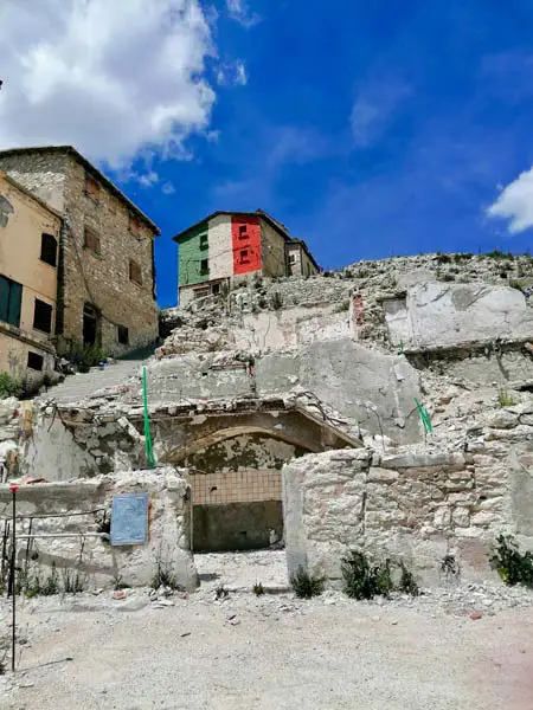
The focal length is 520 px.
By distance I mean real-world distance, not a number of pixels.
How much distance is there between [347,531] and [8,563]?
13.8 feet

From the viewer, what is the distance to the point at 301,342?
69.9 feet

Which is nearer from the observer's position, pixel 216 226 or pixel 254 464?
pixel 254 464

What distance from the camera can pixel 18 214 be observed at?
64.3 ft

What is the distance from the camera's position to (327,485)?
646 cm

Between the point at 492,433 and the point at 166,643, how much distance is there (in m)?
4.32

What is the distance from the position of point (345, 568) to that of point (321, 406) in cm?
607

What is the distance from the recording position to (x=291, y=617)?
5449mm

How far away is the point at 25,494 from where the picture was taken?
6746 millimetres

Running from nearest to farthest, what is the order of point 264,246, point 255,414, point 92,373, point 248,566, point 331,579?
point 331,579 < point 248,566 < point 255,414 < point 92,373 < point 264,246

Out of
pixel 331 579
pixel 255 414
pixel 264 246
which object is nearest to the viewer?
pixel 331 579

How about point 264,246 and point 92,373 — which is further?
point 264,246

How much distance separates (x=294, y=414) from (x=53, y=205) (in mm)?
15973

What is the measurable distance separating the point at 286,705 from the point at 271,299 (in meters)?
20.0

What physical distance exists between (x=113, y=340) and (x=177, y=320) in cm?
477

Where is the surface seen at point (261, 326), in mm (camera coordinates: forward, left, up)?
(22234, 226, 1230)

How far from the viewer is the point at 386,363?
41.6ft

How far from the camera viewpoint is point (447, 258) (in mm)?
23578

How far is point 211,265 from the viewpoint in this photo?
33.3 m

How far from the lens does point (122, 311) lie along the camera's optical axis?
24656 mm

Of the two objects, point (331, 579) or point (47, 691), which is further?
point (331, 579)

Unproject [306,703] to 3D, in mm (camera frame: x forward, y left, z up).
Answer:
(3701, -280, -2461)

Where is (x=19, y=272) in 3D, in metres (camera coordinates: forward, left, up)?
(19.31, 9.09, 3.03)
